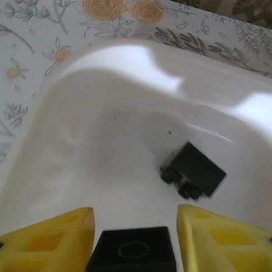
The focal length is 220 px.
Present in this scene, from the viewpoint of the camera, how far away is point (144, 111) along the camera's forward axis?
16.9 centimetres

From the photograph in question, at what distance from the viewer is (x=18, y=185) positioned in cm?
10.3

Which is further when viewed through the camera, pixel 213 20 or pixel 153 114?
pixel 213 20

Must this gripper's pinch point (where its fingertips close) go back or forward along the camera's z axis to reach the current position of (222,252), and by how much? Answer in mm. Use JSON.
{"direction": "back", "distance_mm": 36}

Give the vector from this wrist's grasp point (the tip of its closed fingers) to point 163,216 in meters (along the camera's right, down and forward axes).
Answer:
(0.019, 0.022, 0.061)

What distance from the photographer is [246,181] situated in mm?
165

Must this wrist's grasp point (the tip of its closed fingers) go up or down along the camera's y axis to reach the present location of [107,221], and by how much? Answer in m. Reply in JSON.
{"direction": "down", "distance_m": 0.024}

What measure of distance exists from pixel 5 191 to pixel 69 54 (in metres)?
0.129

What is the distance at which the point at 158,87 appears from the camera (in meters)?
0.137

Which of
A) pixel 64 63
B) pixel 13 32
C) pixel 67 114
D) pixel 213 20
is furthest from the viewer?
pixel 213 20

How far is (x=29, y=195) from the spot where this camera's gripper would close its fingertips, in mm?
61

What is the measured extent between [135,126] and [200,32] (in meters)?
0.113

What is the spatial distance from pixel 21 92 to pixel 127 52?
103mm

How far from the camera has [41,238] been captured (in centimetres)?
7.1

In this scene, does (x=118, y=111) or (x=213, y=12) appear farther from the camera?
(x=213, y=12)

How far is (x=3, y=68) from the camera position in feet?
0.573

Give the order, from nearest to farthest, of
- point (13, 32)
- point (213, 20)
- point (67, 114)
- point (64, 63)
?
point (64, 63), point (67, 114), point (13, 32), point (213, 20)

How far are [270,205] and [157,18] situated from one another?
0.179 metres

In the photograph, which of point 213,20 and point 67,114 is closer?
point 67,114

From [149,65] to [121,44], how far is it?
1.9 centimetres

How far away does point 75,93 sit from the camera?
4.91 inches

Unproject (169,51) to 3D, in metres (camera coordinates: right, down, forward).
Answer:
(0.018, -0.044, 0.116)

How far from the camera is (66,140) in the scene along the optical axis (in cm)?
14.8

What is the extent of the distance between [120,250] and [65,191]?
87 mm

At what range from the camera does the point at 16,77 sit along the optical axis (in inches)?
6.84

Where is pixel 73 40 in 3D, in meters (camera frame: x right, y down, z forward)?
(-0.054, -0.082, 0.188)

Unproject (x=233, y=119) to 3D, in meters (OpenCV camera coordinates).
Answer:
(0.065, -0.011, 0.149)
